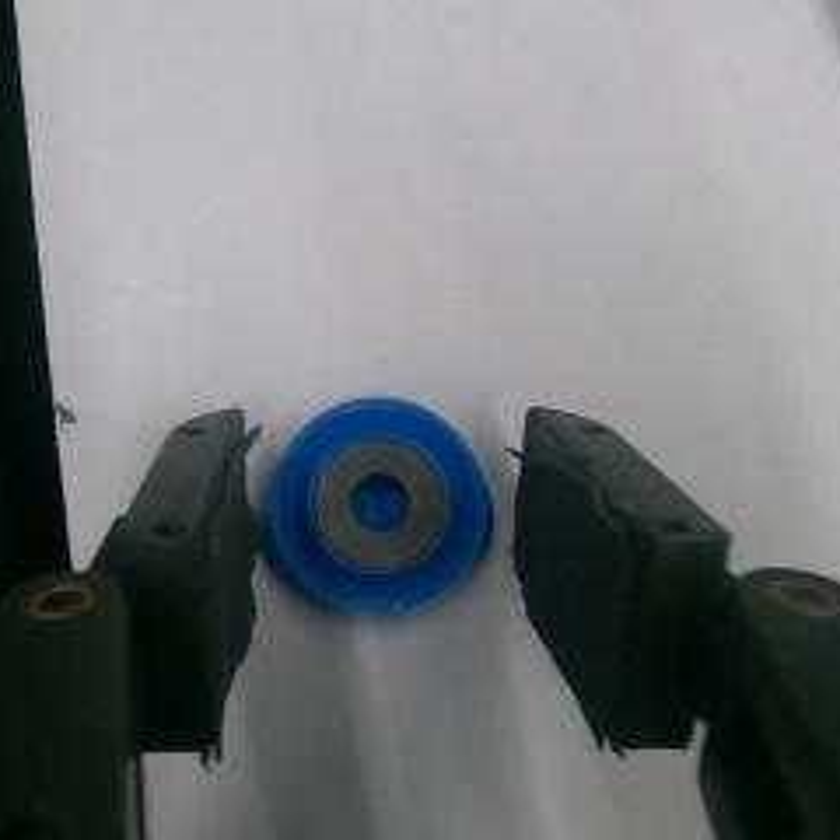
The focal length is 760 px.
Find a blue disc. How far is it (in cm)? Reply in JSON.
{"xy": [376, 505], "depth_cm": 10.4}
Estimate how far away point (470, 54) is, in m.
0.123
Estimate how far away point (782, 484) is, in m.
0.110
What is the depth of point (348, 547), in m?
0.101
